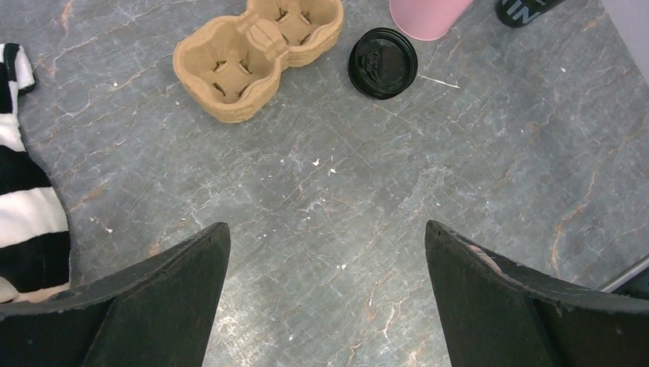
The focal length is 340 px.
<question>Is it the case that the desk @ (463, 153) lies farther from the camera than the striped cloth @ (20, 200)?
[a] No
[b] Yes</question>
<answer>b</answer>
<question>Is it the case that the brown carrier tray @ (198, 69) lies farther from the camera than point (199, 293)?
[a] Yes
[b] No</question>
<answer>a</answer>
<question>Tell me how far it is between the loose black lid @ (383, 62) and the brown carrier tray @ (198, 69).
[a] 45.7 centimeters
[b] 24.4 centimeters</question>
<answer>b</answer>
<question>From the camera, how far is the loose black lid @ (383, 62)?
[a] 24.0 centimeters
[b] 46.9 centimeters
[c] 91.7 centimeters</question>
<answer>b</answer>
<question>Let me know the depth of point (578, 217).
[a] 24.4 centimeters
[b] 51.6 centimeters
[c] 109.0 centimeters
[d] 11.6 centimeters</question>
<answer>b</answer>
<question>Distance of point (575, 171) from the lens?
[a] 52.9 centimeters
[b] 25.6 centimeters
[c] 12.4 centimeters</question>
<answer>a</answer>
